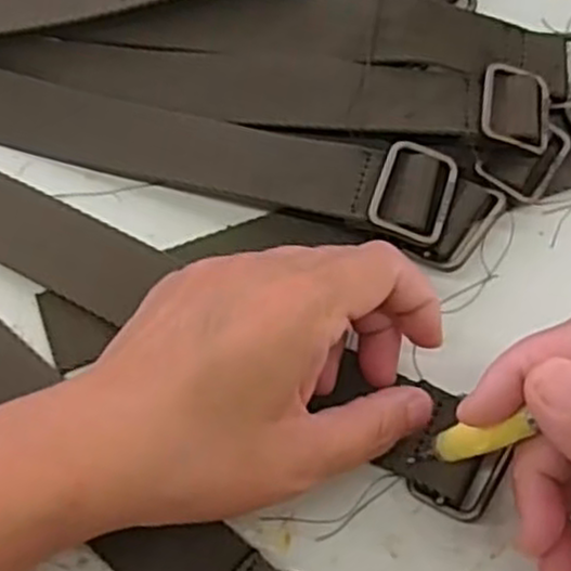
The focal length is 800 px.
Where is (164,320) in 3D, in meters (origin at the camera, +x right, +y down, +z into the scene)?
(-0.038, 0.011, 0.256)

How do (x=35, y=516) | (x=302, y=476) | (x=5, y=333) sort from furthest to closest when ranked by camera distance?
(x=5, y=333) → (x=302, y=476) → (x=35, y=516)

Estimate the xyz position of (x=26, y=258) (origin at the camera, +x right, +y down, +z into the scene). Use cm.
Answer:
(-10.4, -1.1, 32.9)

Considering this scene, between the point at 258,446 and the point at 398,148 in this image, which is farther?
the point at 398,148

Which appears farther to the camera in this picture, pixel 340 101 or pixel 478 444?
pixel 340 101

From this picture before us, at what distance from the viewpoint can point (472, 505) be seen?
276 millimetres

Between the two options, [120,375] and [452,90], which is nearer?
[120,375]

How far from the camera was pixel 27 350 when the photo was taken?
314 mm

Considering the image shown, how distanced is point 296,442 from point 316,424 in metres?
0.011

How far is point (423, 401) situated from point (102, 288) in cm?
13.3

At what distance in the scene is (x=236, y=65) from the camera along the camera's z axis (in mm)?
357

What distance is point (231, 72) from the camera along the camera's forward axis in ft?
1.169

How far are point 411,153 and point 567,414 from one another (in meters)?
0.144

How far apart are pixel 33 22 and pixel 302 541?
26.1 cm

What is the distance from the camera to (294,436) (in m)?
0.253

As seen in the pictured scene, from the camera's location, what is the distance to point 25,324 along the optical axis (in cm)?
31.9

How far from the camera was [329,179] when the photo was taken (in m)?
0.326

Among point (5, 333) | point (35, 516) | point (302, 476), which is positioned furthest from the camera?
point (5, 333)

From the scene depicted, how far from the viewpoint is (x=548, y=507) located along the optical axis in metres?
0.243

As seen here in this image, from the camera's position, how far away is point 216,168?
33.9cm

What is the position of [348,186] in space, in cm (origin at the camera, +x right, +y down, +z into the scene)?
(2.6, -4.0, 32.3)

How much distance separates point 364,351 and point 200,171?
0.351 feet

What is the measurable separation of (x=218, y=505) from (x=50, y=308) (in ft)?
0.391
